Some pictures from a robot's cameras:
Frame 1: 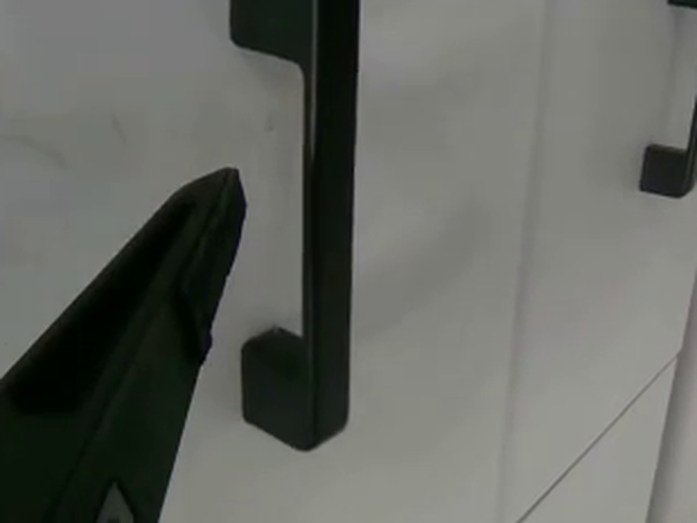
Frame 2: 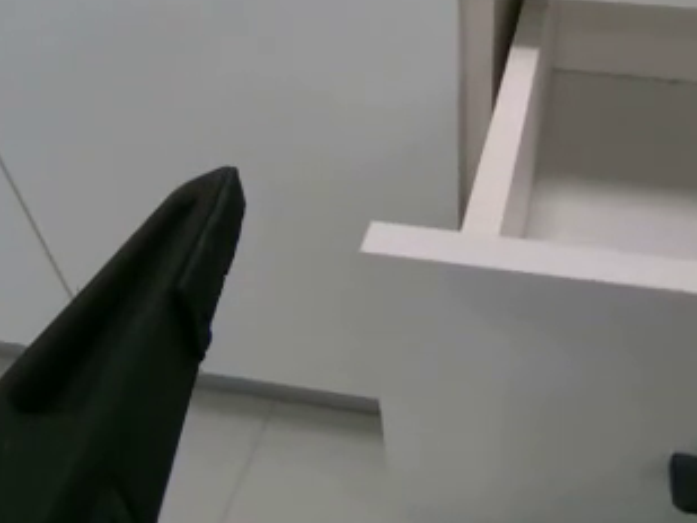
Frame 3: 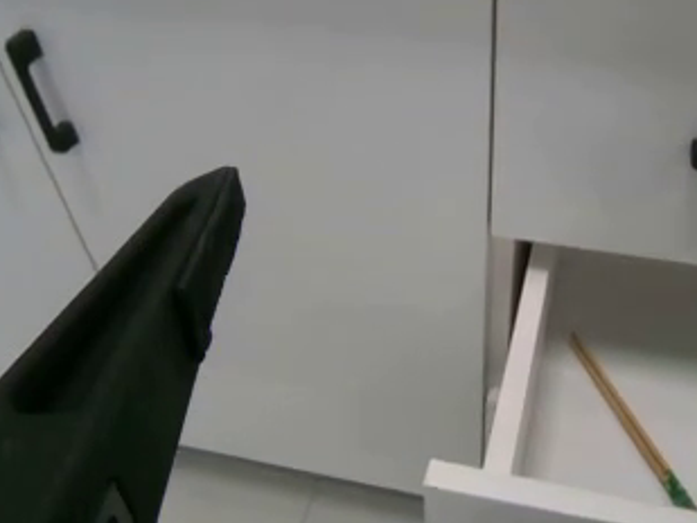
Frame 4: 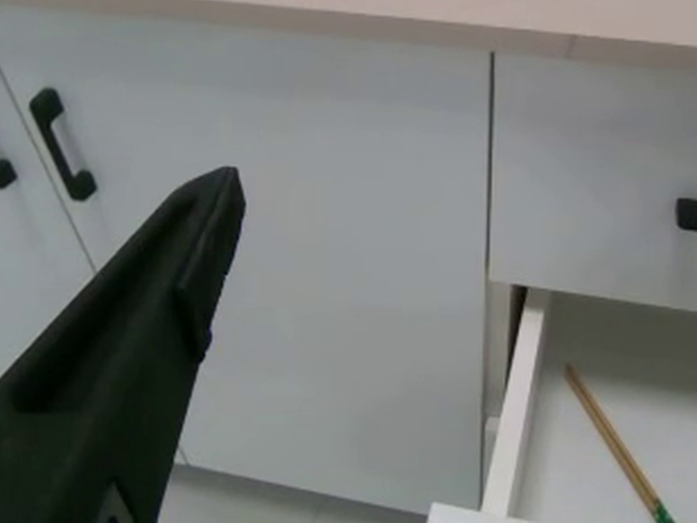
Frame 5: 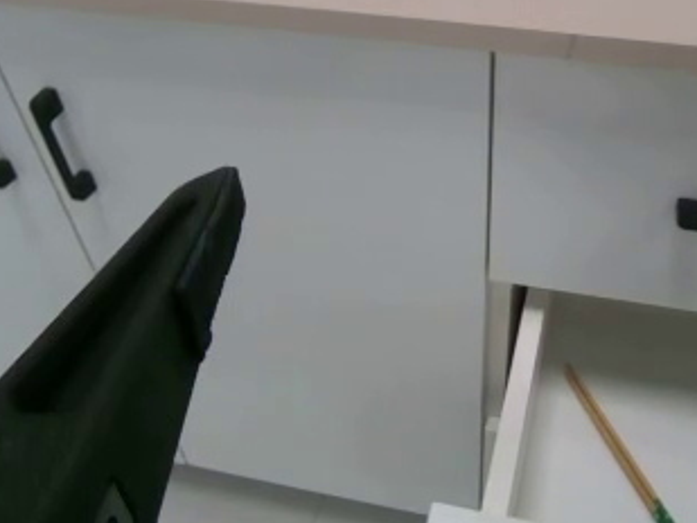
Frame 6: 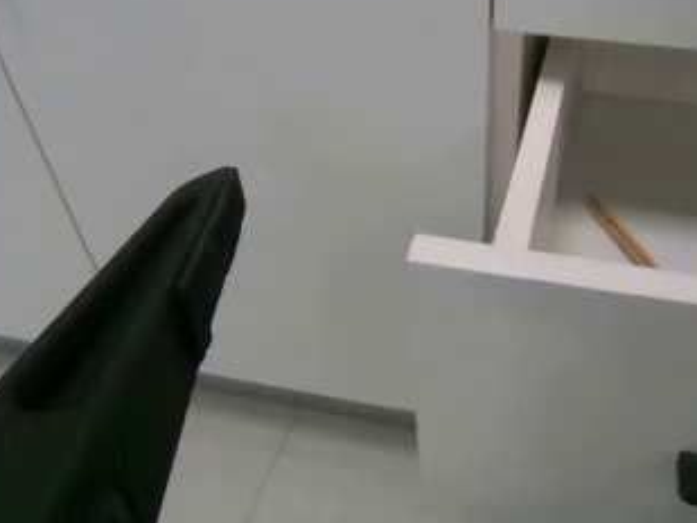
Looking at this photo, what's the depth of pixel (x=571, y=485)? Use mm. 385 millimetres
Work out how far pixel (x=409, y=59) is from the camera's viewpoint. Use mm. 486 millimetres
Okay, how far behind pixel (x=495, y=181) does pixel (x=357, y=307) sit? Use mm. 125 millimetres
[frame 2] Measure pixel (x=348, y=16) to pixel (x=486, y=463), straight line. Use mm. 277 millimetres
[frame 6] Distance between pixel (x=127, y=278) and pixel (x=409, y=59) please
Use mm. 410 millimetres
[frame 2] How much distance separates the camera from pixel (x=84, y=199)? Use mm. 639 millimetres
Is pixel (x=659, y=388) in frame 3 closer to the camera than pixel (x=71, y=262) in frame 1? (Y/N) N
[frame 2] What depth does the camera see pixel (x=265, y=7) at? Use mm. 472 millimetres
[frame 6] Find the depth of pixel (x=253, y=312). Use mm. 705 millimetres
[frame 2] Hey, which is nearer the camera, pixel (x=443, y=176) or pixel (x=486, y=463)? pixel (x=486, y=463)
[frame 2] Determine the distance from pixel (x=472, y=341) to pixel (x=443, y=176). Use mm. 233 millimetres
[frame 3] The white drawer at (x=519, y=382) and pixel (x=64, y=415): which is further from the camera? the white drawer at (x=519, y=382)
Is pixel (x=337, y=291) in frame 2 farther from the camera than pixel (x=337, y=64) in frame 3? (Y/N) Y
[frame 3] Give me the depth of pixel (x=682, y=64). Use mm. 419 millimetres
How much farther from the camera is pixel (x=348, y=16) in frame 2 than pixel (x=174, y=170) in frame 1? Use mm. 286 millimetres
